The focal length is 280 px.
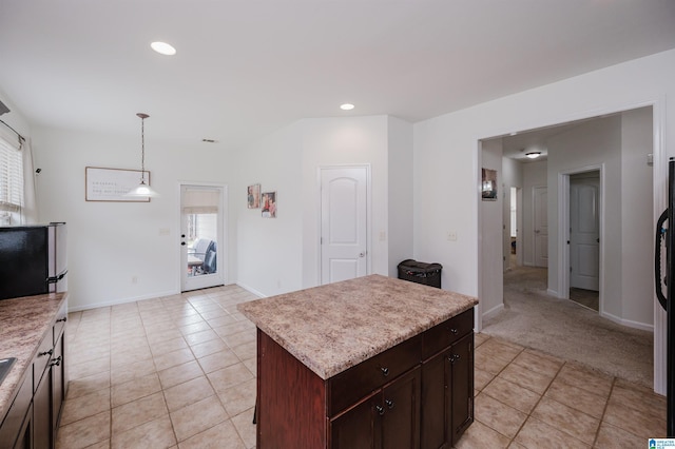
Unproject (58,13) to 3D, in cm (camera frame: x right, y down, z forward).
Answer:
(-173, -131, 175)

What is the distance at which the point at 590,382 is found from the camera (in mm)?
2404

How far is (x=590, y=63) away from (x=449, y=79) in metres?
1.11

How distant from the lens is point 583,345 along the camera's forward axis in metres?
3.05

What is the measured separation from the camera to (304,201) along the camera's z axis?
3809 millimetres

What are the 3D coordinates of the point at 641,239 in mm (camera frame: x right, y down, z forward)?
(3623, 182, 3352)

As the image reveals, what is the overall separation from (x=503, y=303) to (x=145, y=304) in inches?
227

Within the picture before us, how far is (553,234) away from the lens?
4.95 meters

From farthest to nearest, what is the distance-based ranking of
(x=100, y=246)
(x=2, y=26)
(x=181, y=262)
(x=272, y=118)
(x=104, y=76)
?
(x=181, y=262)
(x=100, y=246)
(x=272, y=118)
(x=104, y=76)
(x=2, y=26)

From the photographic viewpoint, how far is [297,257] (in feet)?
13.0

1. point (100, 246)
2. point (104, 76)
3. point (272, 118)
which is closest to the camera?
point (104, 76)

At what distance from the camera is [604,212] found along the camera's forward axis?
396cm

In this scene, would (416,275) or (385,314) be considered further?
(416,275)

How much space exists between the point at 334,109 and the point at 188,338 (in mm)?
3258

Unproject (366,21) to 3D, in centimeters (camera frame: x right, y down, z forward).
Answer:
(19, -133, 185)

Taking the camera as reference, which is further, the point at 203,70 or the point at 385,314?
the point at 203,70

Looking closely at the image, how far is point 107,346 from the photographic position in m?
3.18

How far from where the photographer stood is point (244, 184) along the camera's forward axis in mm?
5500

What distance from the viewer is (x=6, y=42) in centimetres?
203

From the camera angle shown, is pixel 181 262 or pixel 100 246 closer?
pixel 100 246

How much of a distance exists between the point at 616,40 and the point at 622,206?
2403 millimetres

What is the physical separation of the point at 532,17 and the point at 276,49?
175 centimetres

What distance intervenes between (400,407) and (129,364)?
9.29ft
